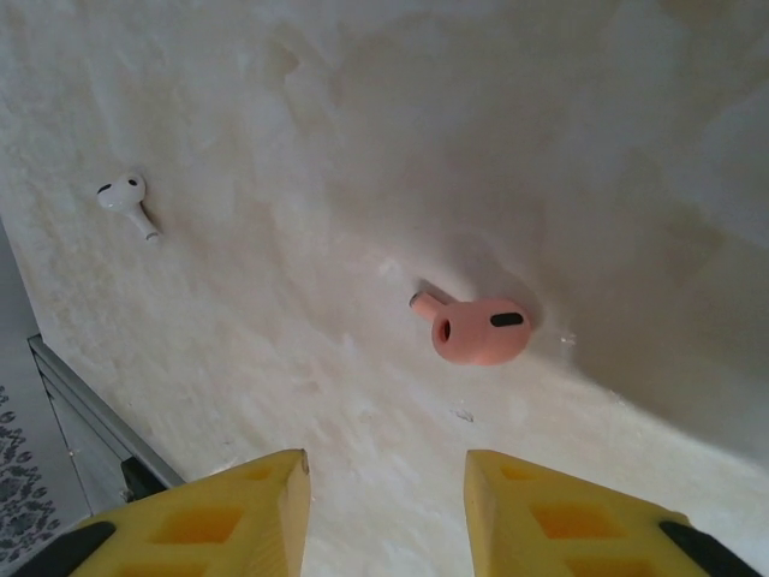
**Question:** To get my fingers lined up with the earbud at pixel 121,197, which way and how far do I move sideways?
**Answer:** Left by 11.4 cm.

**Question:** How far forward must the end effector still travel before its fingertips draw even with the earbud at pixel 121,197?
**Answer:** 13.3 cm.

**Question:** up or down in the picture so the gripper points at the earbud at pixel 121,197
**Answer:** Up.

